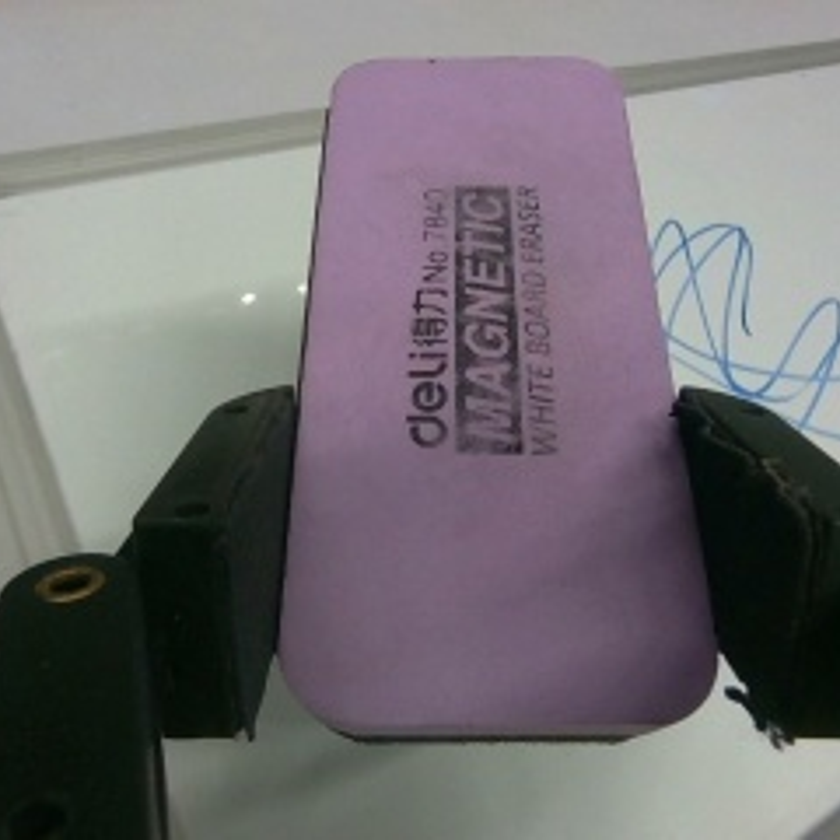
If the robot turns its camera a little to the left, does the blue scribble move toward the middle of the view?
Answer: No
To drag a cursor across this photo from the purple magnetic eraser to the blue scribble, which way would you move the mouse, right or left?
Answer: Right
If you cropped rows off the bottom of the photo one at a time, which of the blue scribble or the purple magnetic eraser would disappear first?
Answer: The purple magnetic eraser
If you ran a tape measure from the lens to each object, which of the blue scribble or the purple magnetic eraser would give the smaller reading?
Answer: The purple magnetic eraser
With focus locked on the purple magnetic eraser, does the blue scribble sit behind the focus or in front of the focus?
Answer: Behind the focus
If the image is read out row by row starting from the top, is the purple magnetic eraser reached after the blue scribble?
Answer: Yes
